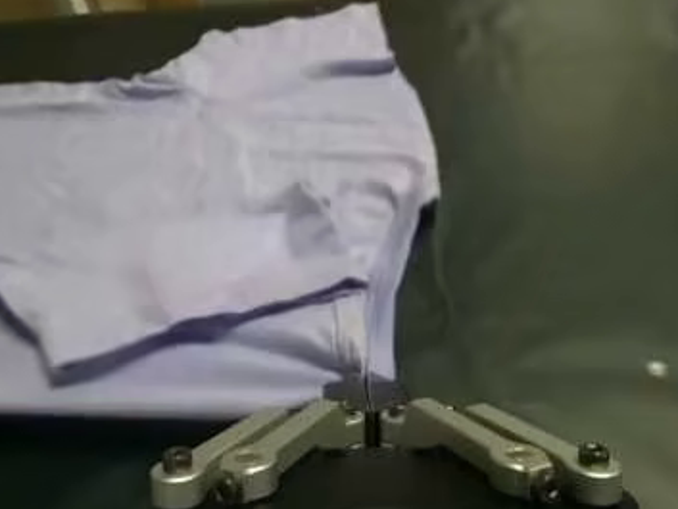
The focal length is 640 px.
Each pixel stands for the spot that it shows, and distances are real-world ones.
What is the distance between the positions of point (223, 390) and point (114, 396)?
47 millimetres

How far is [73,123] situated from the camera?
447 mm

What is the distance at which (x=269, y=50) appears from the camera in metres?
0.478

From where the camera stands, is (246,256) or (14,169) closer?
(246,256)

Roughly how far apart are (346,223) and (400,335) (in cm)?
6.3

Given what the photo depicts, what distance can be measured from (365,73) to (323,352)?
9.43 inches

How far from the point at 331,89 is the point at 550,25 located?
178 mm

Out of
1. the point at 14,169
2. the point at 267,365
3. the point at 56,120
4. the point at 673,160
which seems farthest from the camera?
the point at 56,120

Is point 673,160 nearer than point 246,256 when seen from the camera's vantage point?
No

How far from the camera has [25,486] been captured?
25.9cm

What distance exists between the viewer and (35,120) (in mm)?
464

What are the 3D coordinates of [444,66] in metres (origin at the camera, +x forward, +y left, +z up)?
(0.449, -0.075, 0.135)

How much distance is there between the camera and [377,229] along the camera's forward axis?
1.008 feet

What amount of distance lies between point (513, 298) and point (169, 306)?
0.158 metres

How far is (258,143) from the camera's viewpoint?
15.23 inches

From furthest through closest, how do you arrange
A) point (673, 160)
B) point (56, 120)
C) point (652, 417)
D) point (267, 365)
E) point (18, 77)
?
1. point (18, 77)
2. point (56, 120)
3. point (673, 160)
4. point (267, 365)
5. point (652, 417)

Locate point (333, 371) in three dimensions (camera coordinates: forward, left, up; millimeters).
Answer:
(270, 3, -49)

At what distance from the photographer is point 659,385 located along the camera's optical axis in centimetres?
24.9

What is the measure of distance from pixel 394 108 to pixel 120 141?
0.182 m

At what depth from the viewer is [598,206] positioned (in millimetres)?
325

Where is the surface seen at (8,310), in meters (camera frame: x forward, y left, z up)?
(0.312, 0.164, -0.028)

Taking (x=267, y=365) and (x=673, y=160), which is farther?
(x=673, y=160)

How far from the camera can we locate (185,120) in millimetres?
421
